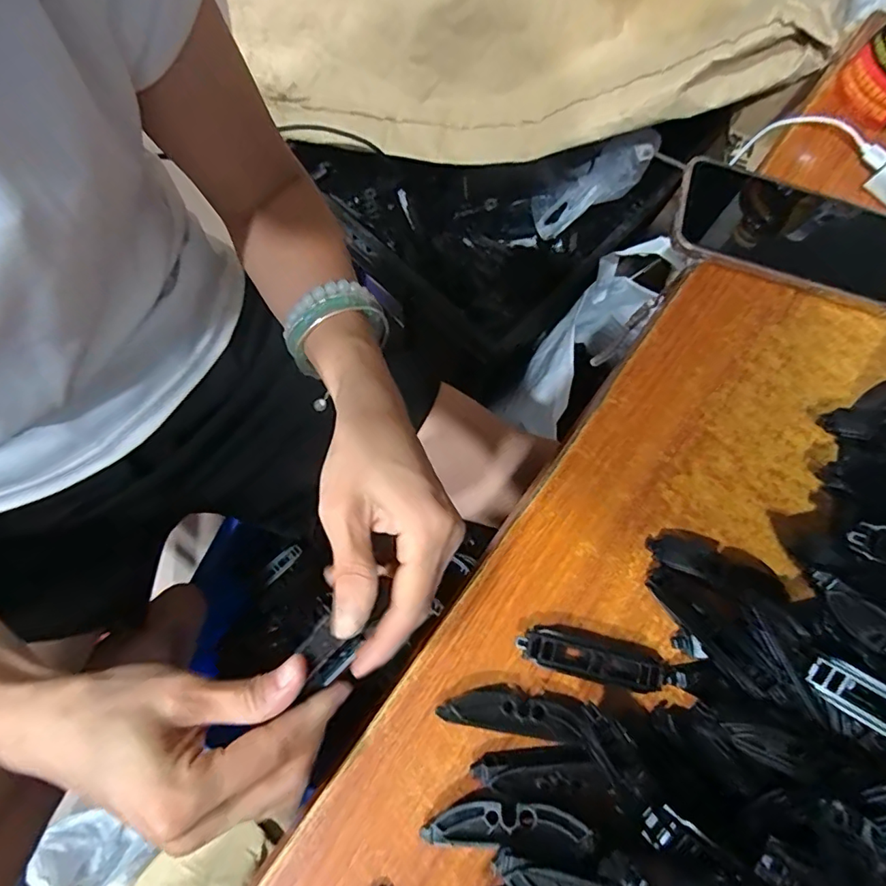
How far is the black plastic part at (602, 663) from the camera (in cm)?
28.1
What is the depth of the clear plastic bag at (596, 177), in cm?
74.6
